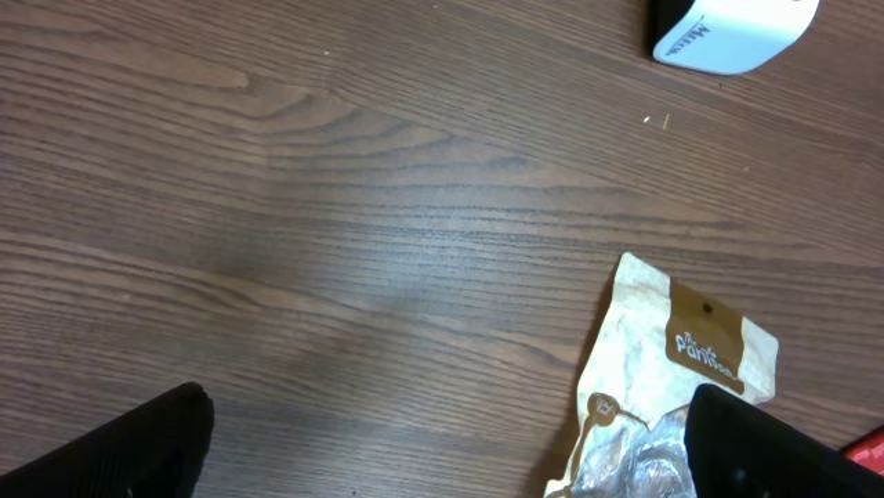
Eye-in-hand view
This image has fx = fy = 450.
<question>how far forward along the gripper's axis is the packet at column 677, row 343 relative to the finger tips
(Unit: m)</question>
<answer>approx. 0.199 meters</answer>
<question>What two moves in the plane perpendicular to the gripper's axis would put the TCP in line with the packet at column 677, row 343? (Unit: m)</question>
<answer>right by 0.175 meters, down by 0.137 meters</answer>
